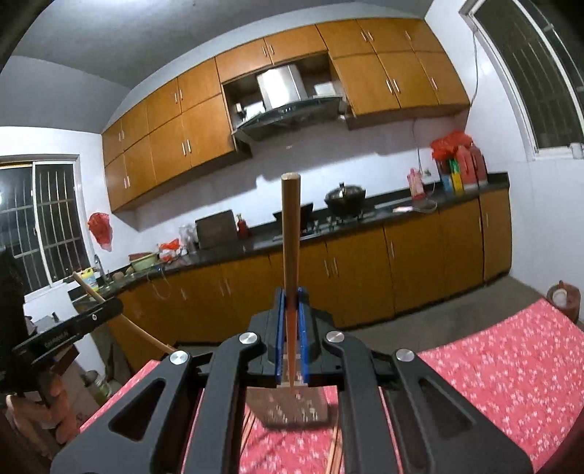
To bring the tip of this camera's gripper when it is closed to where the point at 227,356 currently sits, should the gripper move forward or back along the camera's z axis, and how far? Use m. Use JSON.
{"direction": "back", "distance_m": 0.065}

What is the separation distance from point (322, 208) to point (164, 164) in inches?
56.40

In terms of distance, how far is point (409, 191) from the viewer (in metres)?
1.735

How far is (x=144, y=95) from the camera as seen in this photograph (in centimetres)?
159.4

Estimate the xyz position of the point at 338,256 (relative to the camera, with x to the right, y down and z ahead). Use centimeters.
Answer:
(29.4, 12.5, 137.8)

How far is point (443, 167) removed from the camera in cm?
155.5

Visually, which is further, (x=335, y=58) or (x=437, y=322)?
(x=335, y=58)

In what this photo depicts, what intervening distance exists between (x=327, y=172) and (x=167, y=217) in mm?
1691

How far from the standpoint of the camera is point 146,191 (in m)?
1.736

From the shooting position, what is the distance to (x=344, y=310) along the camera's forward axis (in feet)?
4.746

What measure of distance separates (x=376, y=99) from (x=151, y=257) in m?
2.506

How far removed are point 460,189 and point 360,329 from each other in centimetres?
136.1

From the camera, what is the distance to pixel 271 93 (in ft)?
4.876

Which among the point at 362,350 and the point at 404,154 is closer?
the point at 362,350

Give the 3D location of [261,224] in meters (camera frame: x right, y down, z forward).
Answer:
(-0.264, -0.110, 1.995)

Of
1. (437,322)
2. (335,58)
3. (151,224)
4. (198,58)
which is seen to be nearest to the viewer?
(437,322)

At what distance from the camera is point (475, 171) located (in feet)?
4.241

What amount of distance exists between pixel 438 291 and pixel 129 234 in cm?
303.8

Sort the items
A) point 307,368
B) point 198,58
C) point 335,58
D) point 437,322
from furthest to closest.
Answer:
point 198,58 → point 335,58 → point 437,322 → point 307,368

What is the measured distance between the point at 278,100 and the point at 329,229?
1051 mm

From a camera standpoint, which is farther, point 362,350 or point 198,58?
point 198,58

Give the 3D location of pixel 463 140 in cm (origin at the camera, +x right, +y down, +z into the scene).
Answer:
(144.2, -80.9, 135.1)

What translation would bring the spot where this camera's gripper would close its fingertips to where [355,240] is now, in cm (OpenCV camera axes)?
(38.9, -1.4, 121.4)

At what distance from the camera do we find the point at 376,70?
1274 mm

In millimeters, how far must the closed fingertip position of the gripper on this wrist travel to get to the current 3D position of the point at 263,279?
1381

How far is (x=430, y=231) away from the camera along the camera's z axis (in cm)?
125.7

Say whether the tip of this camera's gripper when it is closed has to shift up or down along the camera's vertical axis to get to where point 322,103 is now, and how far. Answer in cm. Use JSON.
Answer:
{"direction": "up", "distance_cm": 94.5}
